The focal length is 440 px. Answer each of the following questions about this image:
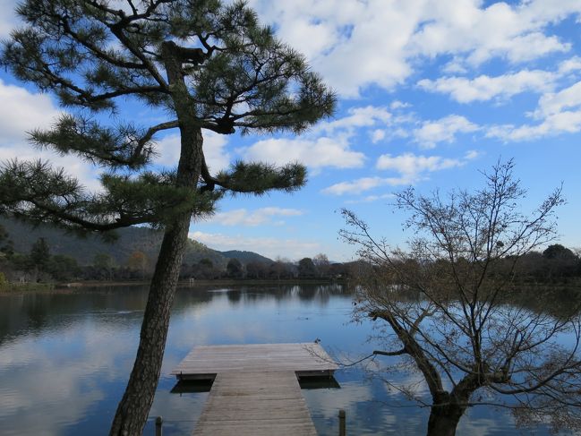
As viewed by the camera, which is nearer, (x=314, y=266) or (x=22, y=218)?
(x=22, y=218)

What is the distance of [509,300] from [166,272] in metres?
3.01

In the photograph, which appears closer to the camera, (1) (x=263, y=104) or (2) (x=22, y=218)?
(2) (x=22, y=218)

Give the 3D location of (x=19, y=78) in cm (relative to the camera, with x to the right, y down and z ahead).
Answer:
(-219, -113, 358)

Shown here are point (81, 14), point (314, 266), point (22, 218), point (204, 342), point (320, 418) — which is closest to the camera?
point (22, 218)

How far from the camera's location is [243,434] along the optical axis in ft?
19.2

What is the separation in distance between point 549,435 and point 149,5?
8229 millimetres

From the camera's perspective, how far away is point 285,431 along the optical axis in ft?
19.3

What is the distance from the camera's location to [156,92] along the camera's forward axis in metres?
4.27

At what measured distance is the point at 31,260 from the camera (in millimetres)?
44560

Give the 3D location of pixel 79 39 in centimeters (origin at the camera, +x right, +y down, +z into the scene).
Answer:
(-170, -143, 356)

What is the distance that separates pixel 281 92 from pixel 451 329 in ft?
9.77

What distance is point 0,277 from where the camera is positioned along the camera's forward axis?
38.8 meters

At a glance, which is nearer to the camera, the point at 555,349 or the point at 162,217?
the point at 162,217

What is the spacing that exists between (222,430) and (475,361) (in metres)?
3.93

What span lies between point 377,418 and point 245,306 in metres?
22.0

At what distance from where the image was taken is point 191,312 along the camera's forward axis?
25037 millimetres

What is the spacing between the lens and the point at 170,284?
353cm

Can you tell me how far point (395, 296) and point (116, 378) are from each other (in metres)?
8.93

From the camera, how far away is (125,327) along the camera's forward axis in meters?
19.0

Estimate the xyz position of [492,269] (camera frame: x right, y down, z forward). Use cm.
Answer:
(166, 42, 364)

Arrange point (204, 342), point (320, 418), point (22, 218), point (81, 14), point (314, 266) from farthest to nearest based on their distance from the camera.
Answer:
point (314, 266) → point (204, 342) → point (320, 418) → point (81, 14) → point (22, 218)

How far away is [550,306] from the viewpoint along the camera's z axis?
11.7 ft
